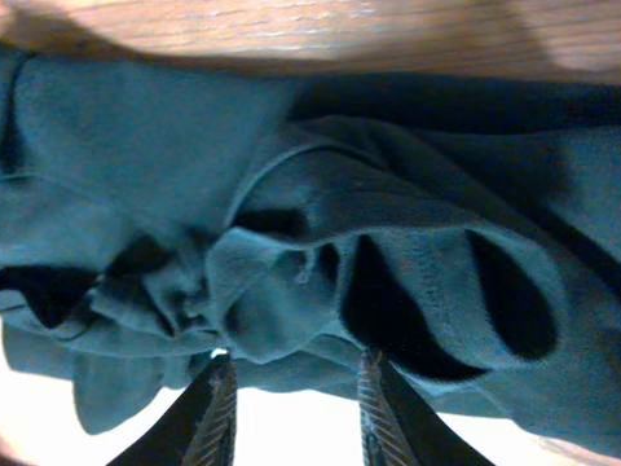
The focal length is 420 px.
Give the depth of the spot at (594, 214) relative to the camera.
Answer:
Approx. 14.4 centimetres.
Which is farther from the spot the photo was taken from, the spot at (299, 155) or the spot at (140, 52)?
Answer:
The spot at (140, 52).
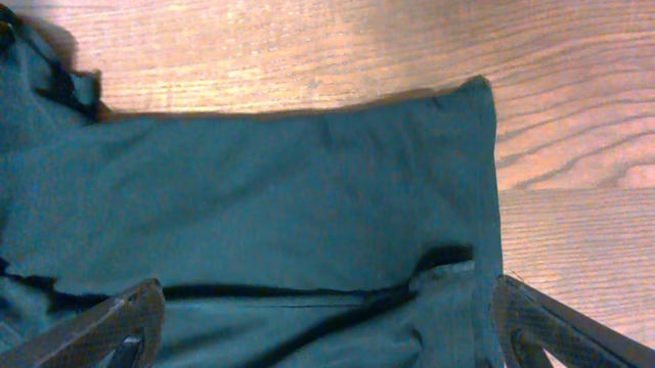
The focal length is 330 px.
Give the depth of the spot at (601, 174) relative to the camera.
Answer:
Approx. 27.0 centimetres.
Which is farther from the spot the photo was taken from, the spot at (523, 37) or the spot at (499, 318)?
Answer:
The spot at (523, 37).
